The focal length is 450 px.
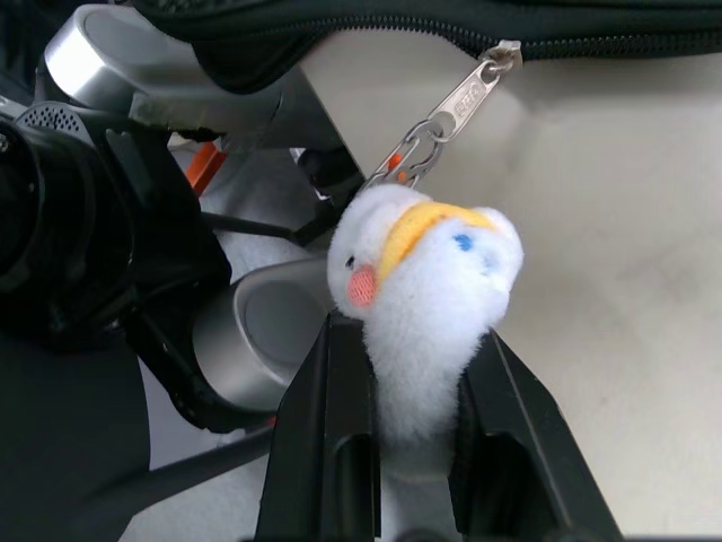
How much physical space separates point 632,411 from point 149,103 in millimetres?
328

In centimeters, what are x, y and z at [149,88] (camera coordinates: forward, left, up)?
(30.5, 14.2, 12.5)

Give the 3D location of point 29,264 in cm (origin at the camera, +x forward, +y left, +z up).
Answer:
(17.0, 12.5, 0.2)

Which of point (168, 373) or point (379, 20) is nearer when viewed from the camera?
point (379, 20)

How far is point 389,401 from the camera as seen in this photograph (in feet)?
0.224

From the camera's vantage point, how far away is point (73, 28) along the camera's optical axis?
28.5 centimetres

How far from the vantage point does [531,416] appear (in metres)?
0.062

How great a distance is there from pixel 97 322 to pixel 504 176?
0.191 metres

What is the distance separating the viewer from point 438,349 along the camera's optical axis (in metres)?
0.066

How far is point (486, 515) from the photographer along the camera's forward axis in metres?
0.064

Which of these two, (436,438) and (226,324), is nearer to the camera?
(436,438)

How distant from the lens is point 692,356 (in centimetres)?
12.6

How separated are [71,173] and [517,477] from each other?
0.654 ft

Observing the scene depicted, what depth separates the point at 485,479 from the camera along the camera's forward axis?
0.063 meters

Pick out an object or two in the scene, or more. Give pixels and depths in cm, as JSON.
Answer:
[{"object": "white fluffy pom-pom", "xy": [423, 281], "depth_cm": 6.7}]

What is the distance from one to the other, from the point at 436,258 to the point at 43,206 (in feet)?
0.543

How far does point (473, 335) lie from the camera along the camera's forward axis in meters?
0.068

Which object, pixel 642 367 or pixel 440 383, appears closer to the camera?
pixel 440 383
